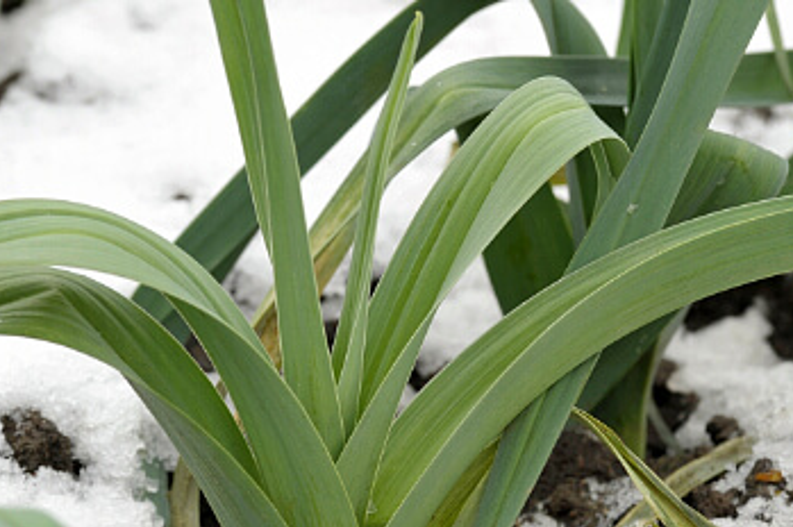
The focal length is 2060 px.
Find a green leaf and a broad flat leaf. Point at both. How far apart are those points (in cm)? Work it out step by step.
Green leaf: pixel (462, 237), depth ≈ 83.4 cm
Broad flat leaf: pixel (364, 239), depth ≈ 81.7 cm
Gap across the image ≈ 3.9 cm
Depth gap = 83.4 - 81.7 = 1.7 cm
Straight-line distance = √(gap across the image² + depth gap²) = √(3.9² + 1.7²) = 4.3 cm
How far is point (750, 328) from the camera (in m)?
1.14
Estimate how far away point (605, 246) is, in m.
0.85
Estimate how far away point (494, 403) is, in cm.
80.2
